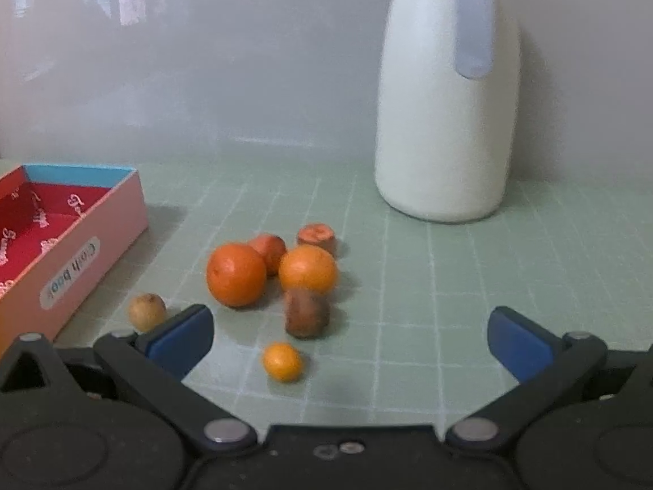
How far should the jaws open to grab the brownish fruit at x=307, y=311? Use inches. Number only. 1.0
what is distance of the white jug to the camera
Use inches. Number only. 12.4
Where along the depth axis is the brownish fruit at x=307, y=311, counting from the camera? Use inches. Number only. 9.4
